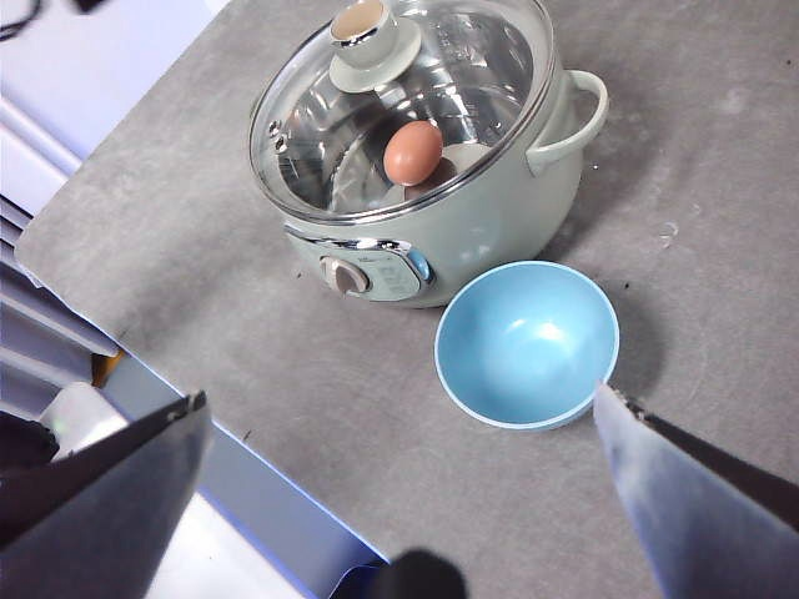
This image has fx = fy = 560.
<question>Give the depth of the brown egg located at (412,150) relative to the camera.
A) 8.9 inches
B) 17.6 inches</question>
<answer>B</answer>
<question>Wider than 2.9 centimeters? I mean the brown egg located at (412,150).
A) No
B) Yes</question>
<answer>B</answer>
